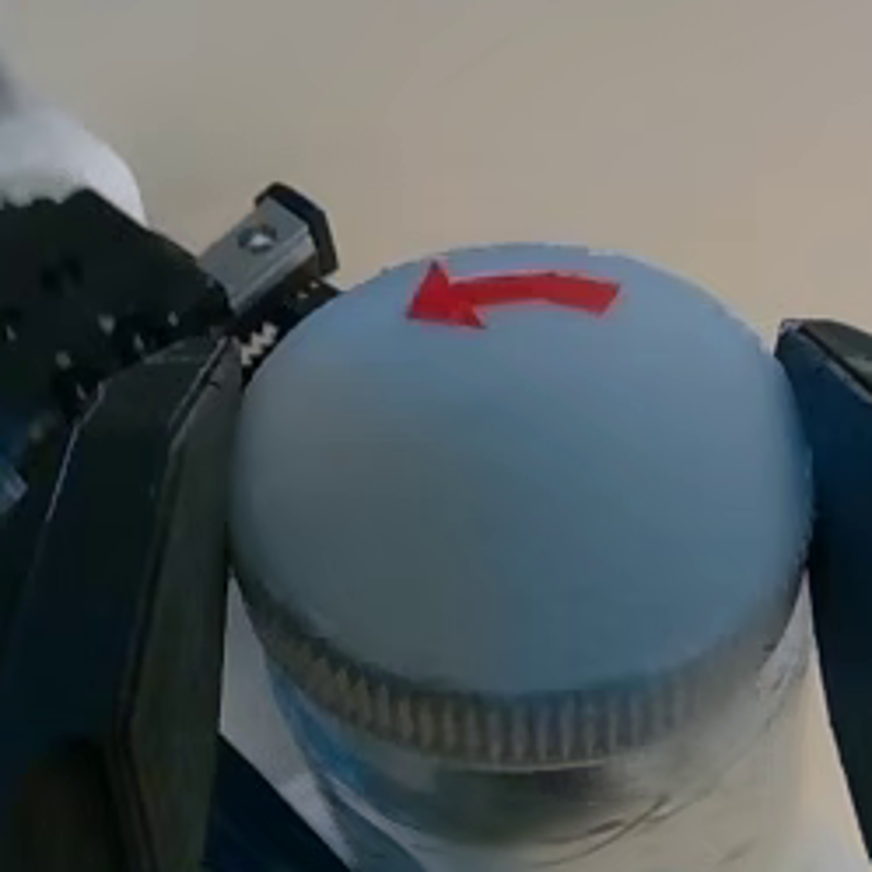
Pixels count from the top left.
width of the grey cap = 47 millimetres
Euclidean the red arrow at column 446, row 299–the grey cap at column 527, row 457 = 20 millimetres
